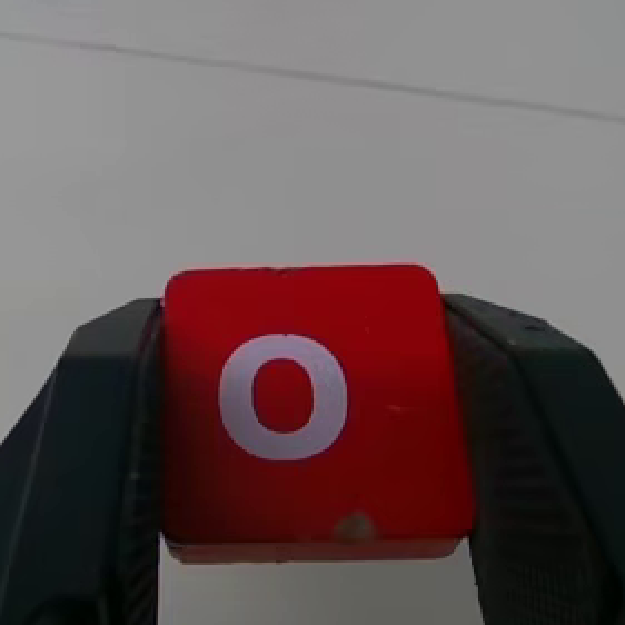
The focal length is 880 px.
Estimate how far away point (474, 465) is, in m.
0.084
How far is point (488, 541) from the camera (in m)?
0.081
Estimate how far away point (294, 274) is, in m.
0.094
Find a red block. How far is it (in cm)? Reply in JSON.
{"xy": [314, 439], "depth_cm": 8.7}
